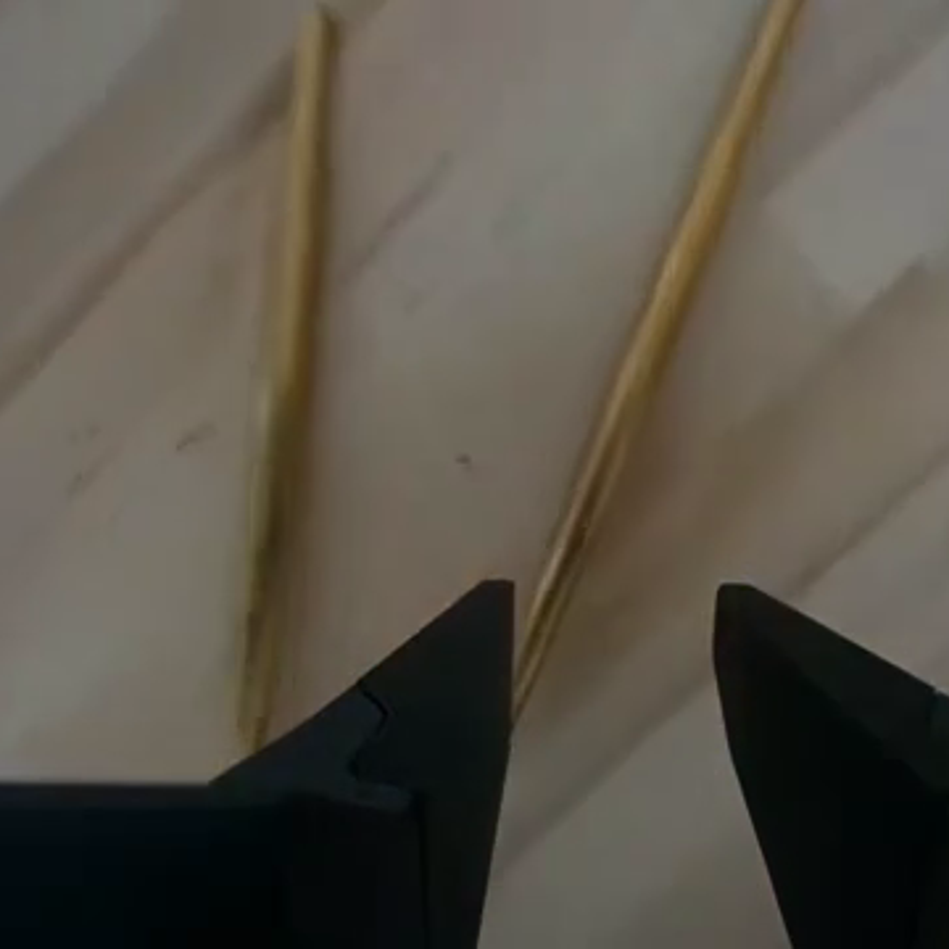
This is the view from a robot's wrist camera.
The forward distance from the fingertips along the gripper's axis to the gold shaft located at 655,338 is 2.8 centimeters.
